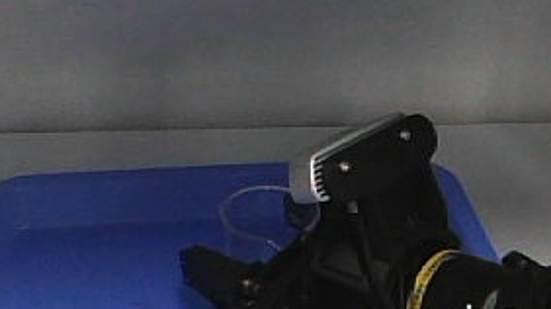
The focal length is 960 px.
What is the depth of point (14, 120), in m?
0.79
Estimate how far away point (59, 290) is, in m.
0.60
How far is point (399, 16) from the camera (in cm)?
77.4
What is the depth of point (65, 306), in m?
0.59
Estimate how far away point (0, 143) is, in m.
0.77
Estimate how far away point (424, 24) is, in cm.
77.8
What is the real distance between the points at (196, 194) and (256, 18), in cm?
17.1
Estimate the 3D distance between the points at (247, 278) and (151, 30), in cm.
32.6
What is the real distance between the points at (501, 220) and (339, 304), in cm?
22.8
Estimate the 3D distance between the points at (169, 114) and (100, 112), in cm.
5.6
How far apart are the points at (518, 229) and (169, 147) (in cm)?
27.9
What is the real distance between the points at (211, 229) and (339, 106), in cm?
19.5
